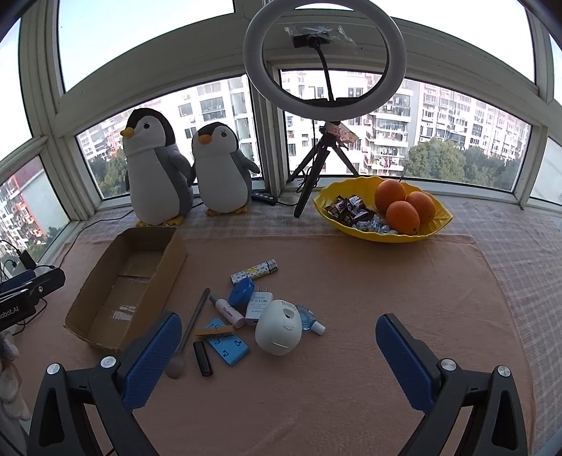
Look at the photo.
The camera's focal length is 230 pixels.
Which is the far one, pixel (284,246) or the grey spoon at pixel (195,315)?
pixel (284,246)
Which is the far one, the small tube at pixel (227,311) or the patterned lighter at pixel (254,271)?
the patterned lighter
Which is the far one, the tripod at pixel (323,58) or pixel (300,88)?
pixel (300,88)
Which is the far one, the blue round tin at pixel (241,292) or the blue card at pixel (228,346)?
the blue round tin
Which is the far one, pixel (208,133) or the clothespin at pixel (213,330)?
pixel (208,133)
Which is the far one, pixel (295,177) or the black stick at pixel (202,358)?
pixel (295,177)
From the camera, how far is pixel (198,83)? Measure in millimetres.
roughly 435 millimetres
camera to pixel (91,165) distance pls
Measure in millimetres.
roughly 592 millimetres
